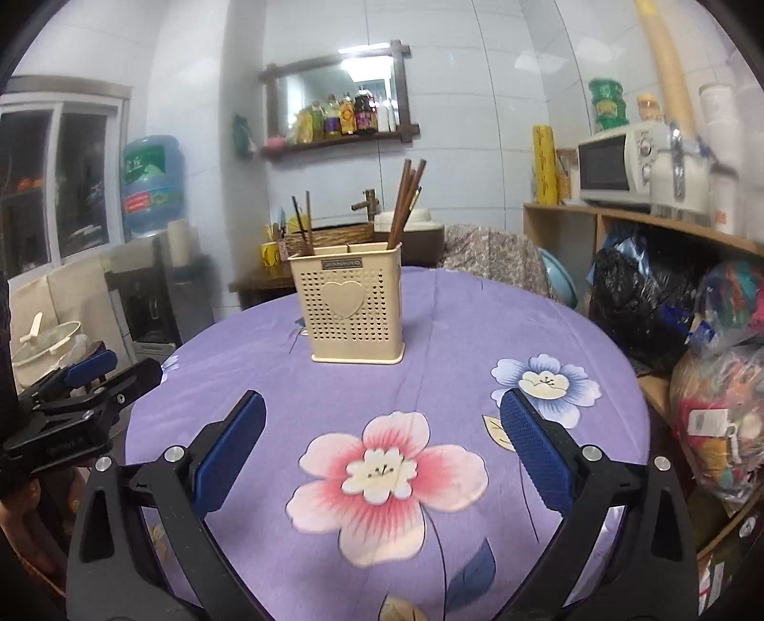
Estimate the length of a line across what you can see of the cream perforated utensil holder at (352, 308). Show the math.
Actual size ≈ 13.3 cm
Opposite edges: (301, 306), (401, 302)
Size in the image = √((401 − 301)² + (306 − 302)²) = 100 px
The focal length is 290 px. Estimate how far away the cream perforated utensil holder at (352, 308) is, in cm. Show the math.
Distance = focal length × actual size ÷ size in the image = 290 × 13.3 ÷ 100 = 38.6 cm
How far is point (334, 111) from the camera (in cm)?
112.4
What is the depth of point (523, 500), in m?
0.172
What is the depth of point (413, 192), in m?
0.374
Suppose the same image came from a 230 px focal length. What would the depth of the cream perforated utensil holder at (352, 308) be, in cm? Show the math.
Distance = focal length × actual size ÷ size in the image = 230 × 13.3 ÷ 100 = 30.6 cm
